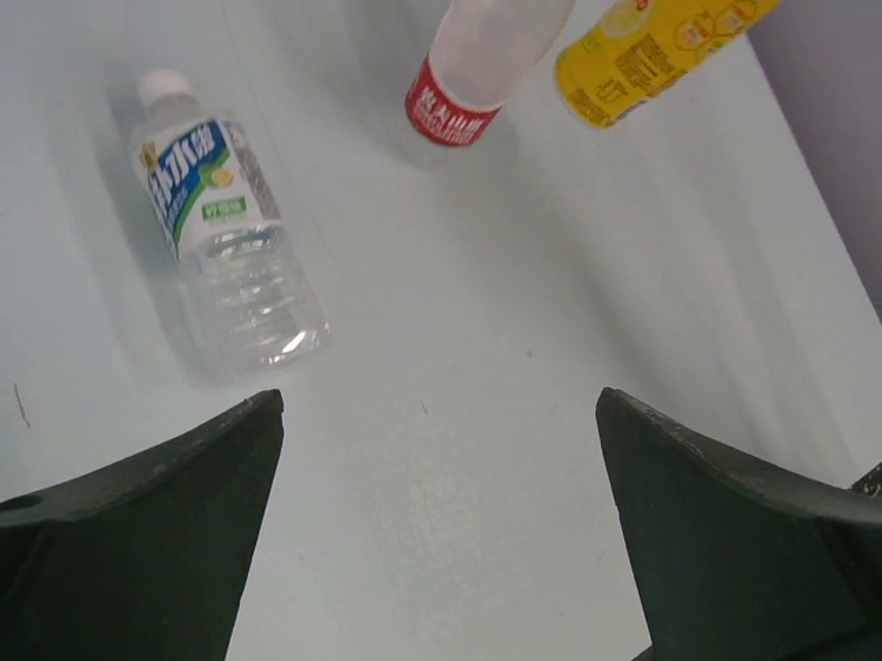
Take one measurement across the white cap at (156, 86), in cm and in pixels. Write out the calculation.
True size ~ 2.9 cm
Edges: (138, 92), (184, 79)
Size in the image = sqrt((184 - 138)**2 + (92 - 79)**2) = 48 px
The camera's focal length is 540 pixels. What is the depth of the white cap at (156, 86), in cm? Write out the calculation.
Distance = focal length * true size / size in the image = 540 * 2.9 / 48 = 32.6 cm
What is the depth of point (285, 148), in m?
0.40
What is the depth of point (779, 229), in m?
0.64
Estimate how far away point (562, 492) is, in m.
0.42
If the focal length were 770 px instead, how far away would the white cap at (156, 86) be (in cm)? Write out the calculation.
Distance = focal length * true size / size in the image = 770 * 2.9 / 48 = 46.5 cm
